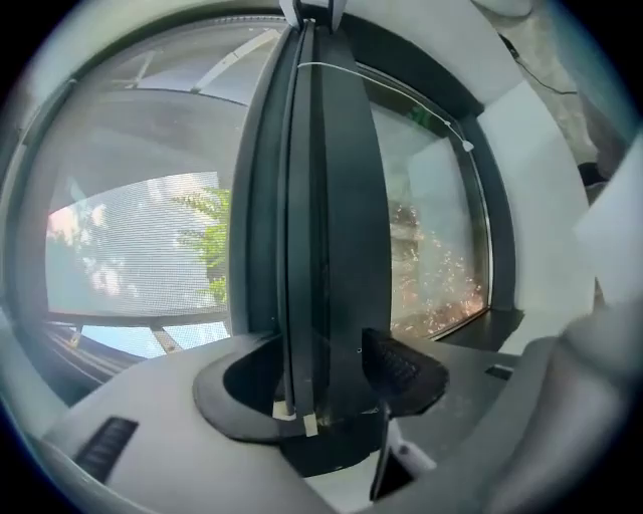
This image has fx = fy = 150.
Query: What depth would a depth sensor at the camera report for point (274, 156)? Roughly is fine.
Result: 104 millimetres.
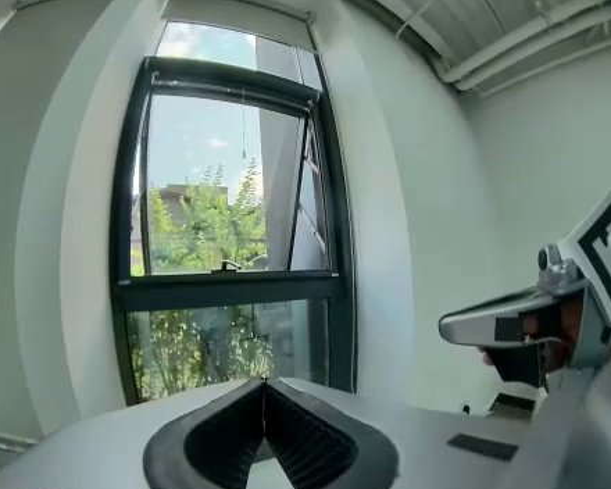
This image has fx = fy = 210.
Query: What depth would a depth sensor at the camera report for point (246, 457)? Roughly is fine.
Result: 69 millimetres.
